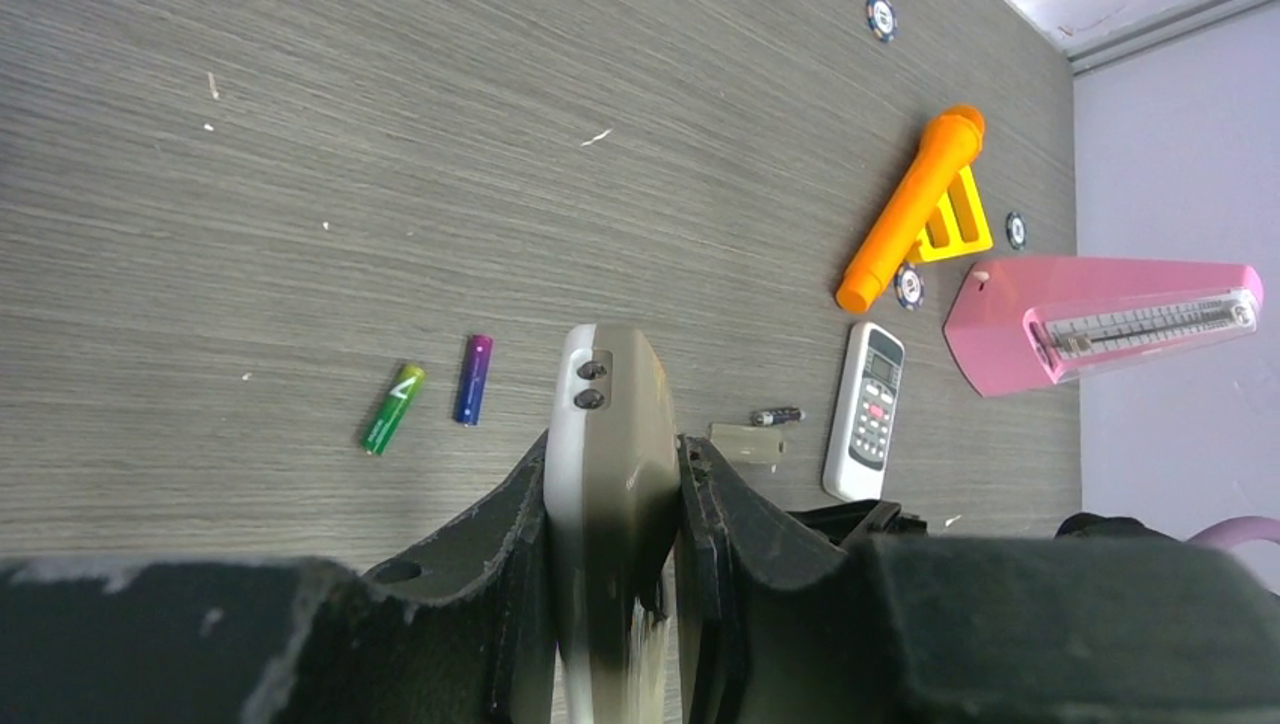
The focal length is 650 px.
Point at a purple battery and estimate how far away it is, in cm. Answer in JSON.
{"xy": [473, 377], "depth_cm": 31.4}
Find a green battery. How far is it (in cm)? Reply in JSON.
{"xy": [391, 408], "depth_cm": 29.0}
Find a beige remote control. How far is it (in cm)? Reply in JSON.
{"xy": [609, 400], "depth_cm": 11.0}
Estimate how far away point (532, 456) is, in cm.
12.3
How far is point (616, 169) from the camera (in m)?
0.381
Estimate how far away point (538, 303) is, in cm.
34.5
